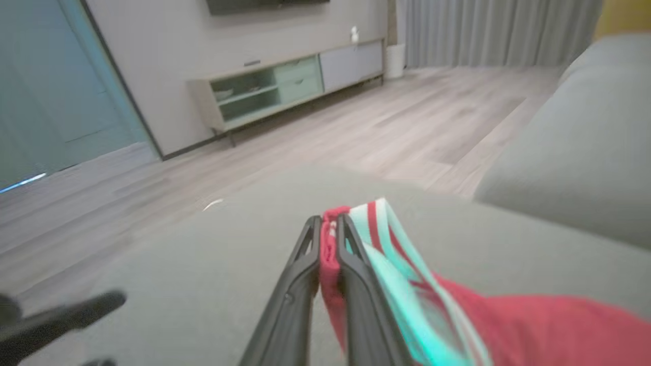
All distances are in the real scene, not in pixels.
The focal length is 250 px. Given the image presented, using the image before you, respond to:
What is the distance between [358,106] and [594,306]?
7.683 ft

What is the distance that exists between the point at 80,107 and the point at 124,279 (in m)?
2.78

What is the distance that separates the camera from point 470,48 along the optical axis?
302.2cm

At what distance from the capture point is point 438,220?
0.33 m

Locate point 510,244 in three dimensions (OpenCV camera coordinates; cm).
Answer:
(20.6, 4.6, 27.5)

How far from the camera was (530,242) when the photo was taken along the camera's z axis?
27.4cm

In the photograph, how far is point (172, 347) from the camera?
25.3 cm

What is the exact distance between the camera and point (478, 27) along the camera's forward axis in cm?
285.7

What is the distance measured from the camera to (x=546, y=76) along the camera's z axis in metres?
2.19

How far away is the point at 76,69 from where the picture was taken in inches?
80.84

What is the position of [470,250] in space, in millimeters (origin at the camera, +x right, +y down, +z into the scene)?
(160, 52, 275)

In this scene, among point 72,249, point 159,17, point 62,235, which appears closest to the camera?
point 72,249

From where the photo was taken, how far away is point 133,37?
1562 millimetres

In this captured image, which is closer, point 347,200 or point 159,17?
point 347,200

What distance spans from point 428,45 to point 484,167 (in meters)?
3.08

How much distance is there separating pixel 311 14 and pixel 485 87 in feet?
5.73

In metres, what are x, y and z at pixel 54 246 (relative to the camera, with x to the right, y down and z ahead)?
(-1.361, 0.220, 1.193)

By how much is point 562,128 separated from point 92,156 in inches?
128.81

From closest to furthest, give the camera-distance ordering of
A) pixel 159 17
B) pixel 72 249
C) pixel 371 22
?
pixel 72 249, pixel 159 17, pixel 371 22

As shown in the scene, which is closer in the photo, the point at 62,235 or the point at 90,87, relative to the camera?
the point at 62,235

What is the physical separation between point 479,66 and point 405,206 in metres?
3.62

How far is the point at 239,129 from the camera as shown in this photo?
2.30m

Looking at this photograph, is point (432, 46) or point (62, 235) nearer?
point (62, 235)
